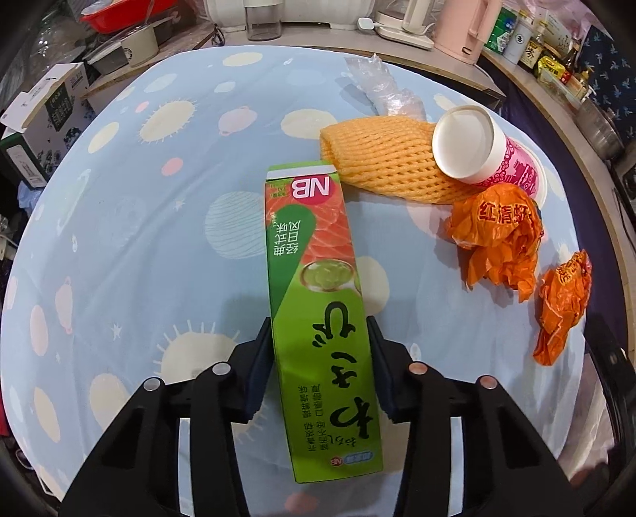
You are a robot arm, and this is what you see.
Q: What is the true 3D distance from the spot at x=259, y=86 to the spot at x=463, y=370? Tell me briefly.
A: A string stretched from the spot at x=259, y=86 to the spot at x=463, y=370 would measure 296 millimetres.
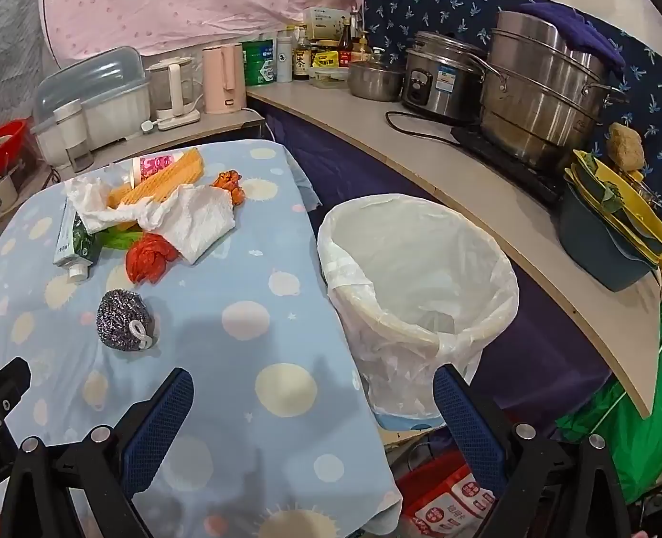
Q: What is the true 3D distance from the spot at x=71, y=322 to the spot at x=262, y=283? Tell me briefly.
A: A string stretched from the spot at x=71, y=322 to the spot at x=262, y=283 would measure 242 millimetres.
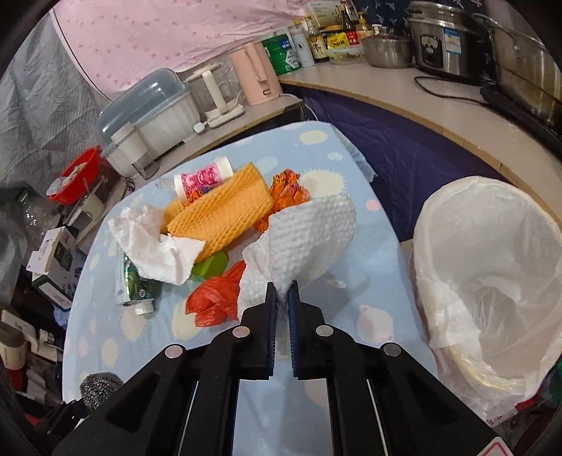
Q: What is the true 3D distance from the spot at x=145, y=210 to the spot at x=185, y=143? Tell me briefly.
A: A string stretched from the spot at x=145, y=210 to the spot at x=185, y=143 would measure 549 millimetres.
